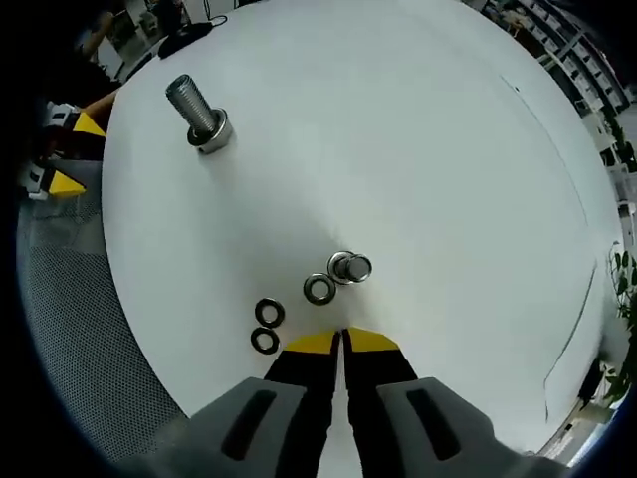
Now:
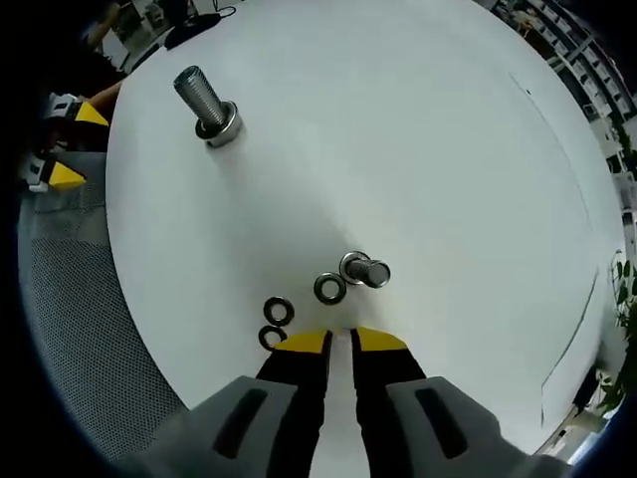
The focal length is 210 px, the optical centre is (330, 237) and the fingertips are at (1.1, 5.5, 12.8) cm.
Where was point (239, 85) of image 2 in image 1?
[231, 91]
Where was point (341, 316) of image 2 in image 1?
[331, 316]
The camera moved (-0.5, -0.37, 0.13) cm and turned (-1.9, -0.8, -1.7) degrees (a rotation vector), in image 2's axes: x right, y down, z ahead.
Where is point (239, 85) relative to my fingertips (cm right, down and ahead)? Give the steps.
In image 1: (231, 91)
Lens distortion: too large to triangulate
Depth by eye ≈ 14.2 cm
Right of the camera ≈ -8.3 cm
Down from the camera ≈ -14.0 cm
From the fingertips = (right, down, depth) - fingertips = (-8.3, -14.0, 14.2) - (1.1, 5.5, 12.8) = (-9.4, -19.5, 1.4) cm
Between the fingers? no
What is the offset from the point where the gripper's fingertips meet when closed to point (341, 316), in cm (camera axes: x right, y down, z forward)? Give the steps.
In image 1: (331, 316)
Lens distortion: small
Corrected for the turn = (331, 316) rotated by (1.9, 0.8, 1.7) degrees = (332, 308)
Disparity in x = 332 - 341 = -9 px, too small to triangulate
Depth by eye ≈ 12.2 cm
Right of the camera ≈ 0.7 cm
Down from the camera ≈ 4.8 cm
From the fingertips = (right, down, depth) - fingertips = (0.7, 4.8, 12.2) - (1.1, 5.5, 12.8) = (-0.4, -0.7, -0.6) cm
Between the fingers? yes
